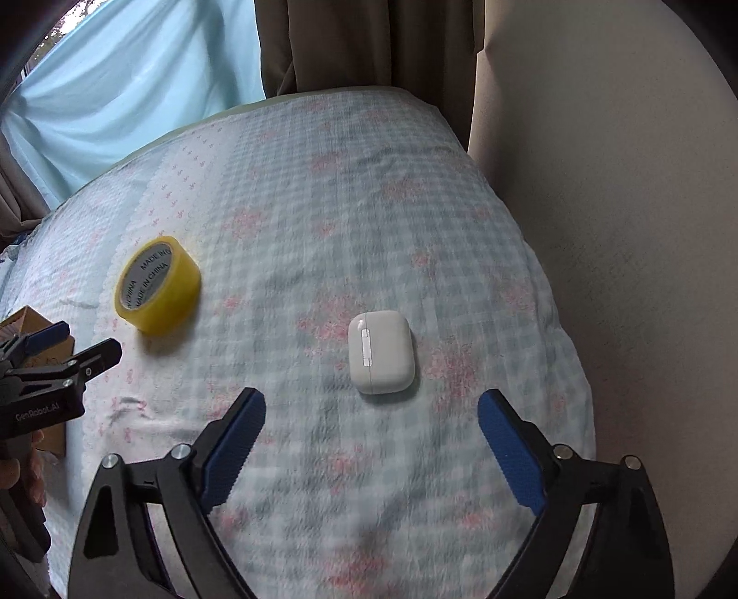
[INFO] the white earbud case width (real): 4.4 cm
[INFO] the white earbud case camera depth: 18.5 cm
